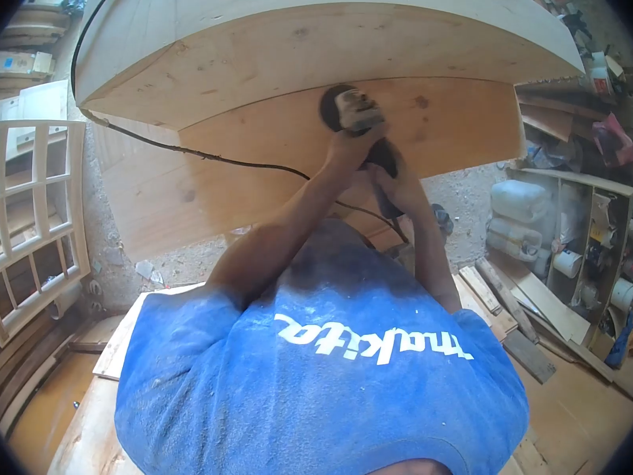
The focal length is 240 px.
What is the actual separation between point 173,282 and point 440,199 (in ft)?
6.10

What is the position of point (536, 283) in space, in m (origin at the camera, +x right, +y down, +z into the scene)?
(1.714, 0.364, 1.280)

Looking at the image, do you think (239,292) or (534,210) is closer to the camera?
(239,292)

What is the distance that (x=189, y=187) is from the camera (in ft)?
1.53

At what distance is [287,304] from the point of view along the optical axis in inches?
10.26

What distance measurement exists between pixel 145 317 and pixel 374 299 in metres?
0.30

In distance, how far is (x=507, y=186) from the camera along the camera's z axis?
1.27m

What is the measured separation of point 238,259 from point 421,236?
0.30 meters

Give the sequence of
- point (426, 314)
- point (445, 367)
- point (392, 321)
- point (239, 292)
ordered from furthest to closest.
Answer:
1. point (239, 292)
2. point (426, 314)
3. point (392, 321)
4. point (445, 367)

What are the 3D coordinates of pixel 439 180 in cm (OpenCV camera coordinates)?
(81.2, -37.0, 142.9)

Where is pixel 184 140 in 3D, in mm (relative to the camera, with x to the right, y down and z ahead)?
(-281, -204, 431)

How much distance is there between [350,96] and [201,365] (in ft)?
1.47

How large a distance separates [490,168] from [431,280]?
1647 mm

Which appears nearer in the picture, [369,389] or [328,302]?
[369,389]

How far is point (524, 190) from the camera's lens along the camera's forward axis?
116.0 cm

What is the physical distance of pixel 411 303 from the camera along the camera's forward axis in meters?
0.32

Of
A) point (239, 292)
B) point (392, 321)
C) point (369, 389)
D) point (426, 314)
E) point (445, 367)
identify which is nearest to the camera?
point (369, 389)

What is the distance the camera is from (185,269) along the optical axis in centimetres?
137.8

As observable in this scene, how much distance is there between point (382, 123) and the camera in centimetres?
38.1

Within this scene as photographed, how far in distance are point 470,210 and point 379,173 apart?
5.007 feet

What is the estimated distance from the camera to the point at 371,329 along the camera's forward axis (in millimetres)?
252

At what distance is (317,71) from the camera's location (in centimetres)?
34.7
